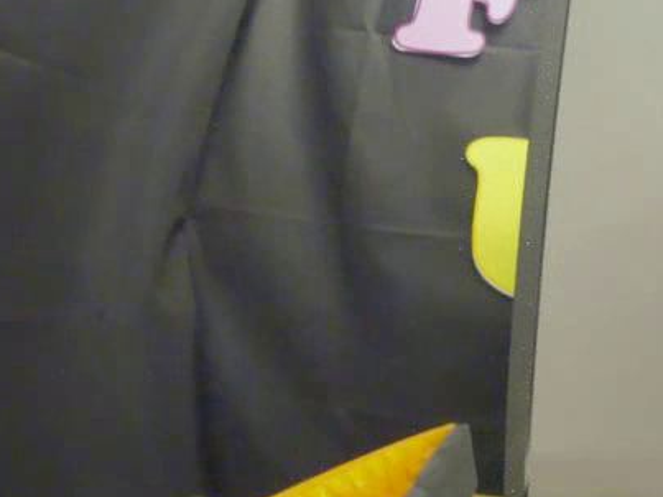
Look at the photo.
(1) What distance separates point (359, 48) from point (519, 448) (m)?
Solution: 0.880m
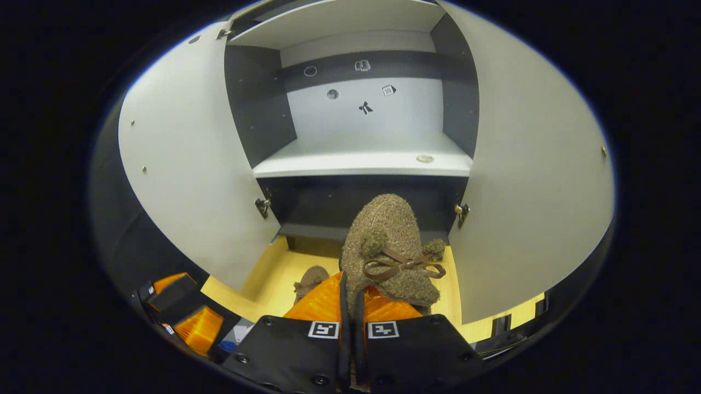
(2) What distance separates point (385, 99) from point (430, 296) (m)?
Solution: 0.532m
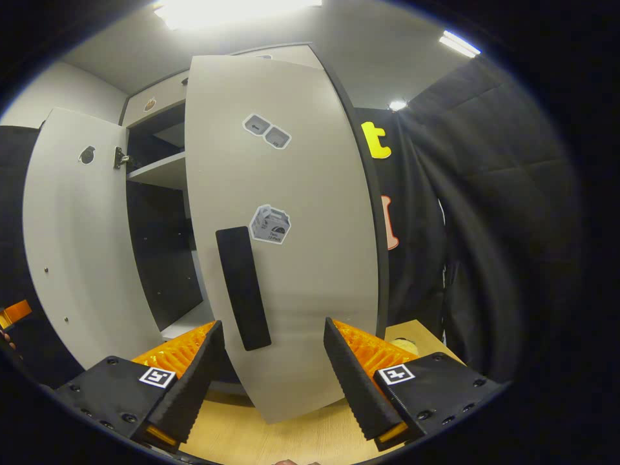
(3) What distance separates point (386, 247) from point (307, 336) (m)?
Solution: 0.203m
